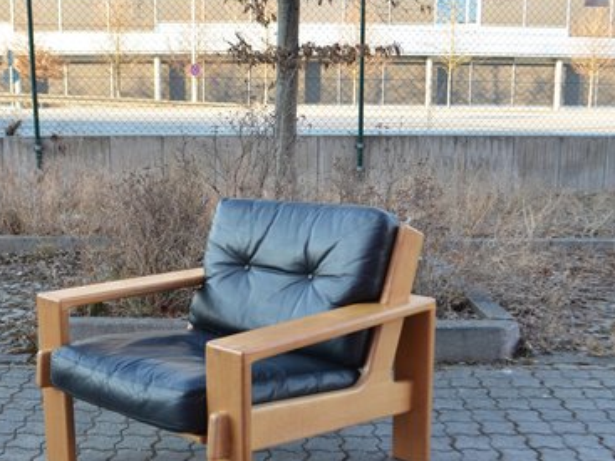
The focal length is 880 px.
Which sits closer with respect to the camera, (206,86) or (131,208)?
(131,208)

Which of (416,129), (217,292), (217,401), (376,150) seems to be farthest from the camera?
(416,129)

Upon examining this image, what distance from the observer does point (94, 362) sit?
3283 mm

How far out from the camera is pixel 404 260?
358 centimetres

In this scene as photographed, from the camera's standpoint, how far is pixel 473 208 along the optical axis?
787 cm

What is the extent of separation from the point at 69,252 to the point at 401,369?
4.80m

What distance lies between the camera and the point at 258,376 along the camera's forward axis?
3.08 meters

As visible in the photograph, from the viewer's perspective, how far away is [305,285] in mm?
3713

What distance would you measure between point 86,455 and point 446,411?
178 centimetres

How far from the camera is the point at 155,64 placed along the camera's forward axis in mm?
27431

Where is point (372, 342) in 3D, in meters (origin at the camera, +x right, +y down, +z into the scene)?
(0.25, 0.44, 3.45)

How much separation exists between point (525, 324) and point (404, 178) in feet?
6.35

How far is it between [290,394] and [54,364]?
991 mm

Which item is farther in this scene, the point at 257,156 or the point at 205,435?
the point at 257,156

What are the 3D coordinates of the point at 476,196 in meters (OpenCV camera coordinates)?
(1.56, -0.31, 8.32)

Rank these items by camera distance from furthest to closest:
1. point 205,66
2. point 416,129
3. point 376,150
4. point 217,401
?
point 205,66 → point 416,129 → point 376,150 → point 217,401

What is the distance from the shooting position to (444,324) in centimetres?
518

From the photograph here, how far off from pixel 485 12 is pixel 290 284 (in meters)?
29.5

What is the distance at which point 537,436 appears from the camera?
4.11m

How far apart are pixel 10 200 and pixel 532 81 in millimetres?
11751

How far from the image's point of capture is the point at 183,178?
6.40 meters

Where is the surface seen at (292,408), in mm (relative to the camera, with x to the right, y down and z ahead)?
(-54, 630, 3110)

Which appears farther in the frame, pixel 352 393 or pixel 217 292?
pixel 217 292
